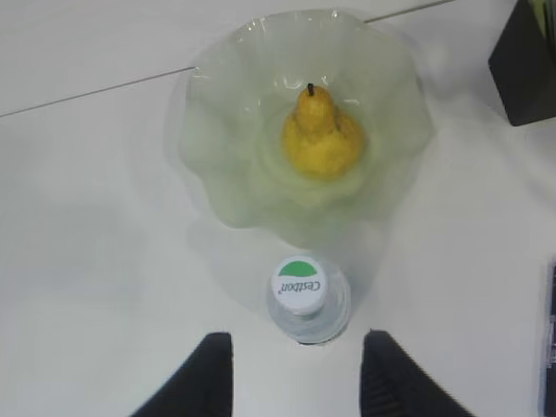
Viewed upside down, would the bottle cap at (300, 277) look higher in the photo than the yellow pear?
yes
If one sentence says the black pen holder at (539, 88) is not left of centre and another says the black pen holder at (539, 88) is not right of centre, which sentence is correct, the first or the second?
the first
With a depth crop keeping only points closer than some threshold, which of the yellow pear or the bottle cap at (300, 277) could be kept while the other is removed?
the bottle cap
Cropping slivers off the image's lower edge, which object is lost sooner, the bottle cap at (300, 277) or the yellow pear?
the bottle cap
First claim: the yellow pear is nearer the camera than the bottle cap at (300, 277). Second claim: the bottle cap at (300, 277) is nearer the camera than the yellow pear. Which is false, the first claim or the second claim?
the first claim
